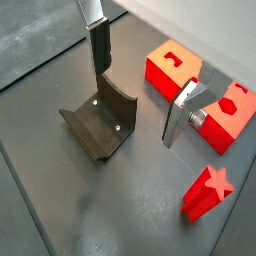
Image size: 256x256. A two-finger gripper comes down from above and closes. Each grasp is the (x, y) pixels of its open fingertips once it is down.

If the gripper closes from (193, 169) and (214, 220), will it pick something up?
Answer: Yes

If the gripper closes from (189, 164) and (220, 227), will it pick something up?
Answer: Yes

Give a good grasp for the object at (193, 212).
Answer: [[192, 170], [222, 215]]

